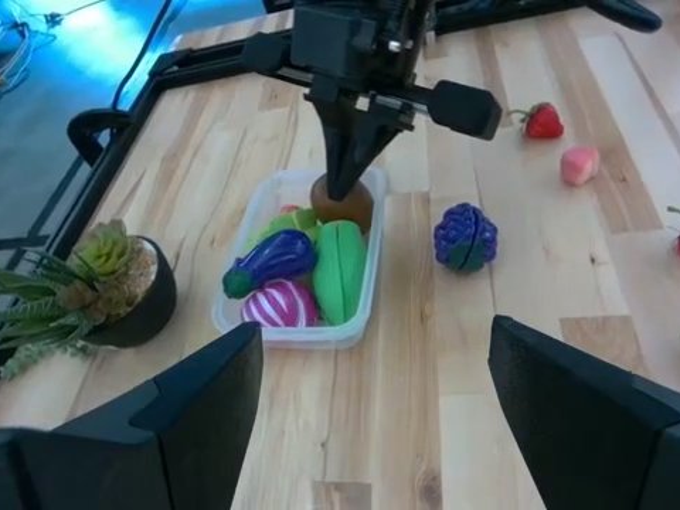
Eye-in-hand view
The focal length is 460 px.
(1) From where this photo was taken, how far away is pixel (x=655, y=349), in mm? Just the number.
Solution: 306
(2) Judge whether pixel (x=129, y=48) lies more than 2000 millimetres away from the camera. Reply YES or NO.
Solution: YES
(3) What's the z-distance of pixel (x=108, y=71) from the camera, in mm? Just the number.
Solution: 2956
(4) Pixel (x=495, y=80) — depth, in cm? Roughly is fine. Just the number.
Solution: 53
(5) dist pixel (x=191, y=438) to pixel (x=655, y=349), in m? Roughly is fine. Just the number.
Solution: 0.33
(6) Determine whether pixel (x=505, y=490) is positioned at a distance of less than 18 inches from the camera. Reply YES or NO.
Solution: YES
